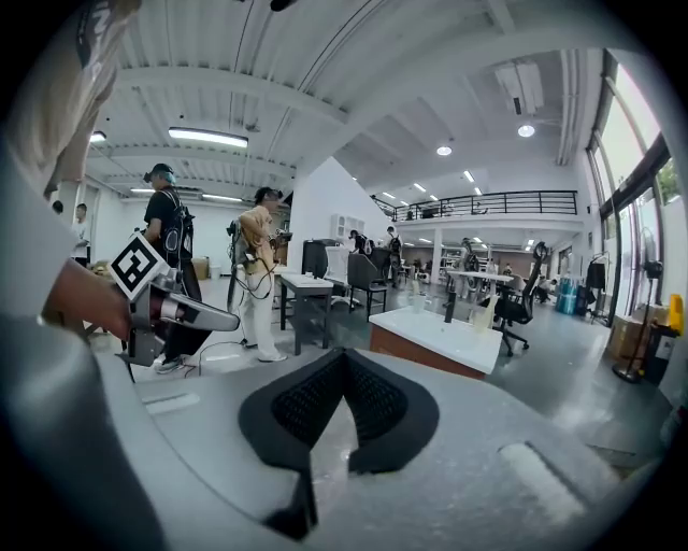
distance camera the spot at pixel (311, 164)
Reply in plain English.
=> Along the camera's viewing axis, the spot at pixel (311, 164) is 249 centimetres out.
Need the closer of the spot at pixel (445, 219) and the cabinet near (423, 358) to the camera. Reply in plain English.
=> Of the cabinet near (423, 358) and the spot at pixel (445, 219), the one nearer the lens is the cabinet near (423, 358).
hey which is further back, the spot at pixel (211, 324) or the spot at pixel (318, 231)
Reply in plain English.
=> Given the spot at pixel (211, 324) and the spot at pixel (318, 231), the farther one from the lens is the spot at pixel (318, 231).
